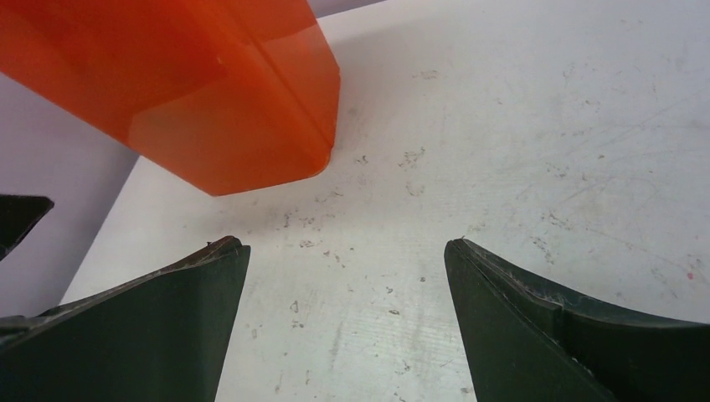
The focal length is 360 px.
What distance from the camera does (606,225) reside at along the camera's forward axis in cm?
33.3

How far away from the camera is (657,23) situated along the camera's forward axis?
41.1cm

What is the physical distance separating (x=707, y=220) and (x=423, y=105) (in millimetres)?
316

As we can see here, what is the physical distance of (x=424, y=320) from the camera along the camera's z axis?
1.177 ft

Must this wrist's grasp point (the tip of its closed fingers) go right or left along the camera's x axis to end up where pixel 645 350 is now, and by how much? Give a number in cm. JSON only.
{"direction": "right", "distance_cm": 4.4}

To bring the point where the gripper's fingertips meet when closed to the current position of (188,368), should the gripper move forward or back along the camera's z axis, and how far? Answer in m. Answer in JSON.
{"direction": "back", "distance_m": 0.052}

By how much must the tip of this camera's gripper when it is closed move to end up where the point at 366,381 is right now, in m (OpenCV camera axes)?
(0.017, 0.159, 0.204)

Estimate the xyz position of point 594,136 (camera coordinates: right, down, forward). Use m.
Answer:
(0.255, -0.068, 0.378)

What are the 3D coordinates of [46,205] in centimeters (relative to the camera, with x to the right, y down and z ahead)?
(-30.9, 0.5, 36.2)

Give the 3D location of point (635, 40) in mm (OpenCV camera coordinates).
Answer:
(325, -184, 413)

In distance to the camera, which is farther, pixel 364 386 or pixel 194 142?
pixel 194 142

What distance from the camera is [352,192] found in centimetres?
47.3

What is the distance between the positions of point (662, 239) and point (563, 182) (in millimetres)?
95

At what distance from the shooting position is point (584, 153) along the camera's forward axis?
373mm

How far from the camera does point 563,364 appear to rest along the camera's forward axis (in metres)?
0.069

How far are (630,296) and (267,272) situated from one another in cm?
38.0

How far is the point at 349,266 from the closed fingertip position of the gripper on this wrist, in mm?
279

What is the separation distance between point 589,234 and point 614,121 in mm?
133

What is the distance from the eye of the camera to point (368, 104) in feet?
1.775

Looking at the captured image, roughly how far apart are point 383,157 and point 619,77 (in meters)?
0.279

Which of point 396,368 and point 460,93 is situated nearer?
point 396,368

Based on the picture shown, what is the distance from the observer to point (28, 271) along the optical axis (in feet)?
1.998

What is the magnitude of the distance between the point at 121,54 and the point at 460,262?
1.171 feet

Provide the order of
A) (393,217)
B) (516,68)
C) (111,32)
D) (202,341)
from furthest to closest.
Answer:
(516,68) > (393,217) > (111,32) > (202,341)

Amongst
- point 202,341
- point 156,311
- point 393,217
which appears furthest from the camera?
point 393,217

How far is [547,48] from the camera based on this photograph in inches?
18.03
